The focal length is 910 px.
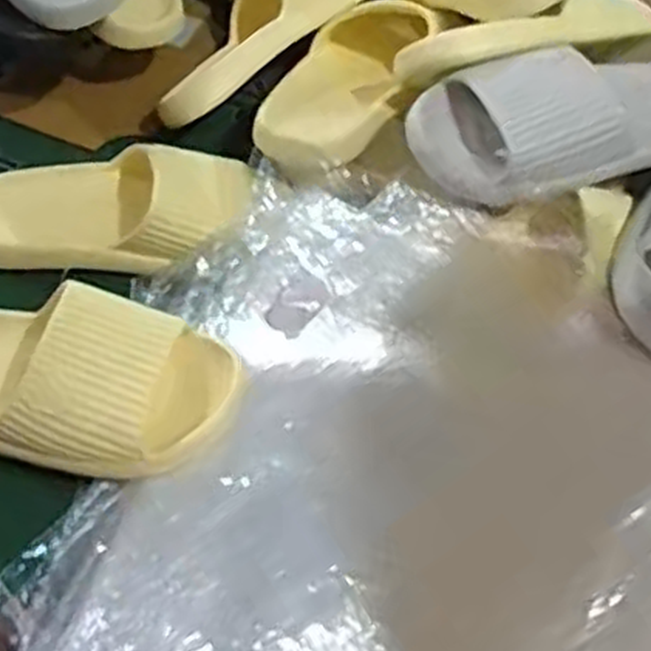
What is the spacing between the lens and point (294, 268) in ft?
1.912

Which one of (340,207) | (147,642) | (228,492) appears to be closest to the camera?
(147,642)

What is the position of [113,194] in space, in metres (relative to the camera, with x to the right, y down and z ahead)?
(-0.153, -0.095, 0.641)

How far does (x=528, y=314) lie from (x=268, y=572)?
0.242 meters

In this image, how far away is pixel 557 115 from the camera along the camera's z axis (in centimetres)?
62.1

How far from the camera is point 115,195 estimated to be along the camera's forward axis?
2.103ft

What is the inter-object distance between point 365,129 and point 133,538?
33.0 centimetres

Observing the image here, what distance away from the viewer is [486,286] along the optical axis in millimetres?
620

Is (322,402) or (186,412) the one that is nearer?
(186,412)

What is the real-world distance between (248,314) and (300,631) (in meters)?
0.189

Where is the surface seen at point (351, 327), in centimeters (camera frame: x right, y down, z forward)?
(1.6, 0.0, 59.4)

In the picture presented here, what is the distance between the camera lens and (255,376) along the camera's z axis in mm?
566

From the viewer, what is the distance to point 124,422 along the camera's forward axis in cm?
51.2

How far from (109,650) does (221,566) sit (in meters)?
0.072

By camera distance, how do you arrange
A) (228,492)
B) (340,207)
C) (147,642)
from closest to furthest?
(147,642)
(228,492)
(340,207)

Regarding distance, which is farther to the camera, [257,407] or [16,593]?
[257,407]

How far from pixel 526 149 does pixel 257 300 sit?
0.209m

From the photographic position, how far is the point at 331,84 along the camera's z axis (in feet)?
2.295

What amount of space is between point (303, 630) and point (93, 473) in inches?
5.61

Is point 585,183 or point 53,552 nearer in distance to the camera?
point 53,552

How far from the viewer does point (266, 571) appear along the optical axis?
514mm

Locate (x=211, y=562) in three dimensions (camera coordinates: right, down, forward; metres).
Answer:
(-0.063, 0.127, 0.508)

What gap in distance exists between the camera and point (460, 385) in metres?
0.641
